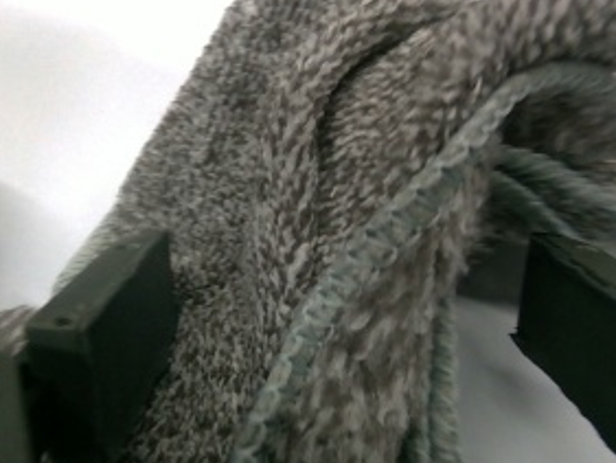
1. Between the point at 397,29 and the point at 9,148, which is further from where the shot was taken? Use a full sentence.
Out of the point at 9,148 and the point at 397,29, the one further from the camera is the point at 9,148.
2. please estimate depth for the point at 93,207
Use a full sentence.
Judging by eye, the point at 93,207 is 15 cm from the camera.
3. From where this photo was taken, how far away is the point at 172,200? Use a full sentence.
The distance from the camera to the point at 172,200 is 12 cm.
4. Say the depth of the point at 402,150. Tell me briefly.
The point at 402,150 sits 7 cm from the camera.
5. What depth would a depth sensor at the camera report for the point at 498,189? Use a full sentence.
The point at 498,189 appears at a camera distance of 10 cm.
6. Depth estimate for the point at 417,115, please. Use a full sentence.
The camera is separated from the point at 417,115 by 7 cm.
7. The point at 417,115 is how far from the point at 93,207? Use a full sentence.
The point at 93,207 and the point at 417,115 are 11 cm apart.
